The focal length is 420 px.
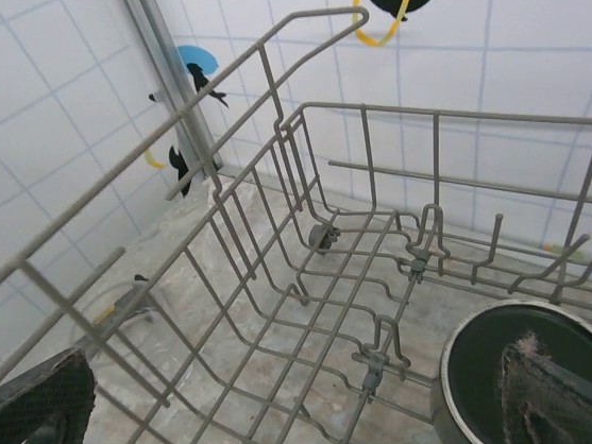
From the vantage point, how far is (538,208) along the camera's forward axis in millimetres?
406

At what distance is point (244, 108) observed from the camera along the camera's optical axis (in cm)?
56.3

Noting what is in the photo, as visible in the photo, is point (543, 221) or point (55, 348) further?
point (55, 348)

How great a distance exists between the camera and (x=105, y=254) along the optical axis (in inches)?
23.39

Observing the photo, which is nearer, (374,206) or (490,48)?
(490,48)

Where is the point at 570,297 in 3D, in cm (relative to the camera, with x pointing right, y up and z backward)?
(23.7, -6.6, -36.3)

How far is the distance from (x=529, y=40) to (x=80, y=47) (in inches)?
18.74

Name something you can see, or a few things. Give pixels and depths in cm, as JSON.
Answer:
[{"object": "black mug", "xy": [473, 372], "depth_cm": 19.9}]

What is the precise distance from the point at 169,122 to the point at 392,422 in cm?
27.3

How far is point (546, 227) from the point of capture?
41.4 cm

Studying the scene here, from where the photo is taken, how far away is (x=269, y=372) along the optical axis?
0.379 m

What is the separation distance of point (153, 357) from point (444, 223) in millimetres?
351

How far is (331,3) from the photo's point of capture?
387 millimetres

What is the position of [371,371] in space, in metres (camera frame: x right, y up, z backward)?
(0.057, -0.114, -0.319)

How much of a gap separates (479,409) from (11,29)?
21.26 inches

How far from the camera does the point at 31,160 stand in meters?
0.480

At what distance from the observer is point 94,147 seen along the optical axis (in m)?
0.537

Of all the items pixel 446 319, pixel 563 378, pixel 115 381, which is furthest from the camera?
pixel 115 381
